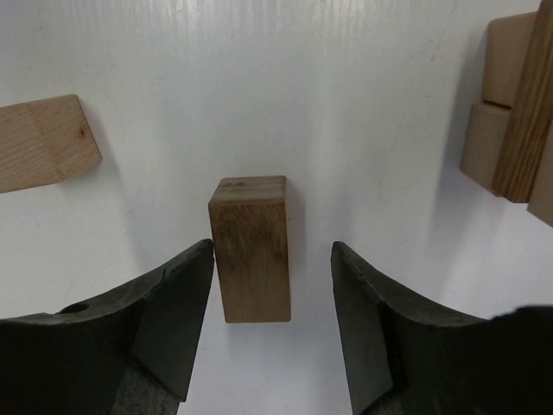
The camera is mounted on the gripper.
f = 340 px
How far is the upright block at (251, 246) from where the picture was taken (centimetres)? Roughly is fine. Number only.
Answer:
13
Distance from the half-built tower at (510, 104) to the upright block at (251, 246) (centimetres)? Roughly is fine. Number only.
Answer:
11
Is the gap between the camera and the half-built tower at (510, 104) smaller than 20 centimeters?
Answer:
Yes
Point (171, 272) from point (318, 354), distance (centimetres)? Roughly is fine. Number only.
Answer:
13
